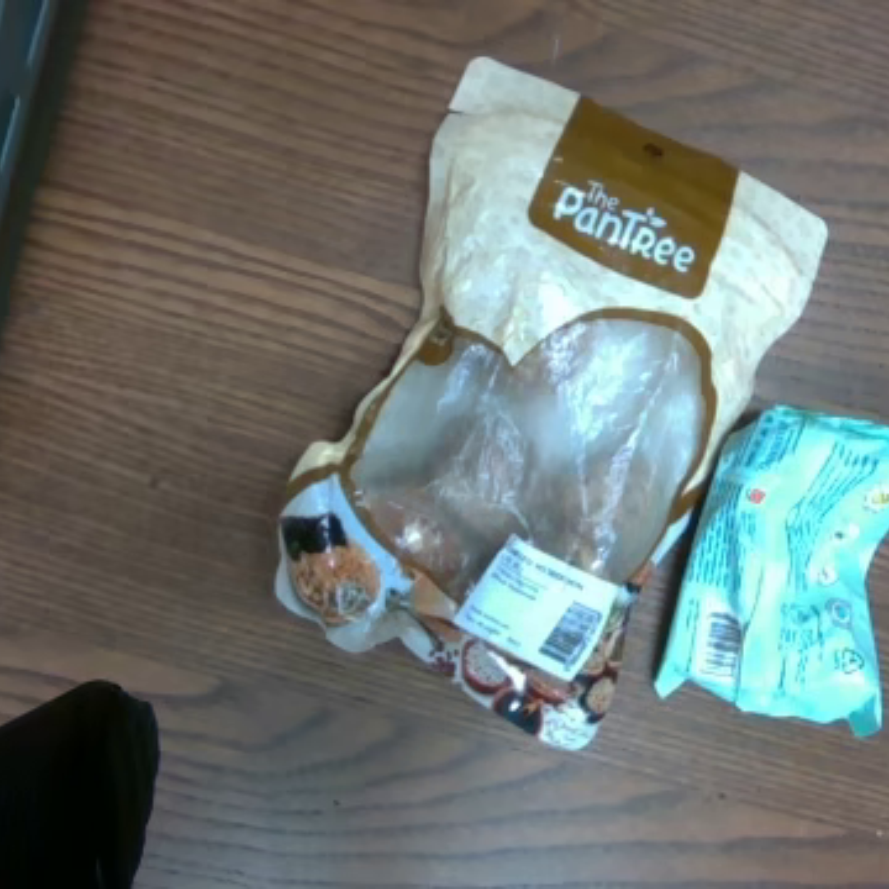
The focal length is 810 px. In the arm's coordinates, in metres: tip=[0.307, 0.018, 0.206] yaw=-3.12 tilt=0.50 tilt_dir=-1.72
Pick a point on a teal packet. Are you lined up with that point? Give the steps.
Teal packet: at (823, 477)
Where the gripper would land: (473, 562)
Error right in the image ≈ 0.125 m
Error up in the image ≈ 0.030 m
Image right, in the arm's axes = (cos(yaw), sin(yaw)) = (cos(-3.12), sin(-3.12)) = (-1.000, -0.022)
Image up, in the arm's axes = (-sin(yaw), cos(yaw)) = (0.022, -1.000)
Move = error right * image right + error up * image up = 0.125 * (-1.000, -0.022) + 0.030 * (0.022, -1.000) = (-0.124, -0.033) m
New position = tip + move = (0.307, 0.018) + (-0.124, -0.033) = (0.183, -0.015) m
Distance to move = sqrt((-0.124)^2 + (-0.033)^2) = 0.128 m
Lined up (within 0.02 m)? 0.128 >= 0.02, so no
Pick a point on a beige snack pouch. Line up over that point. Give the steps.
Beige snack pouch: at (482, 522)
Where the gripper would land: (473, 562)
Error right in the image ≈ 0.003 m
Error up in the image ≈ 0.014 m
Image right, in the arm's axes = (cos(yaw), sin(yaw)) = (cos(-3.12), sin(-3.12)) = (-1.000, -0.022)
Image up, in the arm's axes = (-sin(yaw), cos(yaw)) = (0.022, -1.000)
Move = error right * image right + error up * image up = 0.003 * (-1.000, -0.022) + 0.014 * (0.022, -1.000) = (-0.003, -0.014) m
New position = tip + move = (0.307, 0.018) + (-0.003, -0.014) = (0.304, 0.004) m
Distance to move = sqrt((-0.003)^2 + (-0.014)^2) = 0.014 m
Lined up before the move (within 0.02 m)? 0.014 < 0.02, so yes
